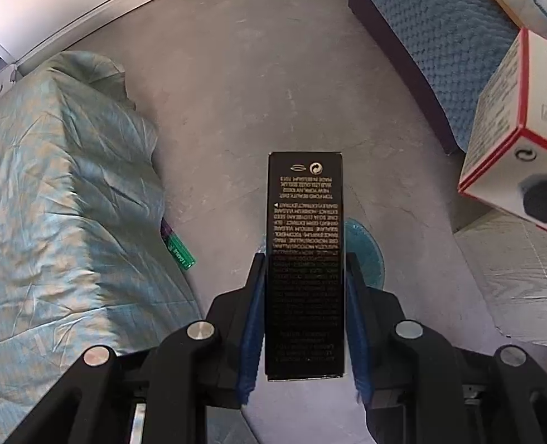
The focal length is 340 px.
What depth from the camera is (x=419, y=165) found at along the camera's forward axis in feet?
2.79

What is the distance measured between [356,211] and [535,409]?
0.82m

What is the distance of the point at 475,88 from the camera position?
21.45 inches

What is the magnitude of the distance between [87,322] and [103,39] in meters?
1.12

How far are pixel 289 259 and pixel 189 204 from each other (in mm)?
832

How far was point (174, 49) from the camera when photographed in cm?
102.0

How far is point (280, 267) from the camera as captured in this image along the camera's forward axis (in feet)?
0.34

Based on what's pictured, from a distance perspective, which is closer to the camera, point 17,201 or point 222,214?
point 17,201

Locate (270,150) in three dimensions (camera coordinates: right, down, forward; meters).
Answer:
(-0.010, -0.190, 0.909)

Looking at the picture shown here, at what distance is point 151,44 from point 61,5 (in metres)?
0.42

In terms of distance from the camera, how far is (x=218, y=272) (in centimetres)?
85.9

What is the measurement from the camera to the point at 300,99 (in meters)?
0.93

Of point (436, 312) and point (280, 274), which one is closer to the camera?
point (280, 274)

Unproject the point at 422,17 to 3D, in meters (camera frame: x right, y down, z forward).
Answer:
(0.311, -0.431, 0.588)

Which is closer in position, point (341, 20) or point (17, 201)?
point (17, 201)

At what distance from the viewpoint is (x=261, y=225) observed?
2.858 ft

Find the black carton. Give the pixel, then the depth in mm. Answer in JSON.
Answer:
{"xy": [304, 262], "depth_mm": 103}

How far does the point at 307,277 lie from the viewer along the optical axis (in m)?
0.10
